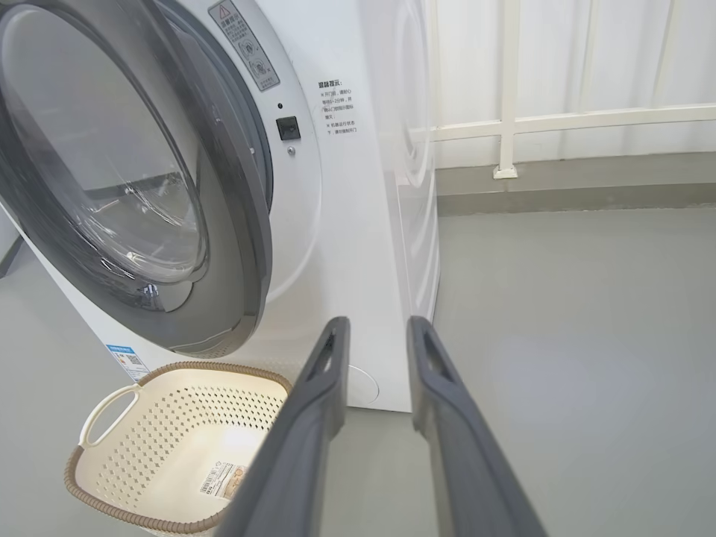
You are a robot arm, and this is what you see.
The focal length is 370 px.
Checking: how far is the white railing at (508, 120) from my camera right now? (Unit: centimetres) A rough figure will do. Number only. 103
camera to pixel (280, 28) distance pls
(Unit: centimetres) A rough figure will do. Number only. 30
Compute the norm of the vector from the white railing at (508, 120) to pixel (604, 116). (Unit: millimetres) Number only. 267
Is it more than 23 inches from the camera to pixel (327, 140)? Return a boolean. False
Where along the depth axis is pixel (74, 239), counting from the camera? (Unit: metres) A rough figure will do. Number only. 0.49
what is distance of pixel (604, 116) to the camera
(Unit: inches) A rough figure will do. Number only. 39
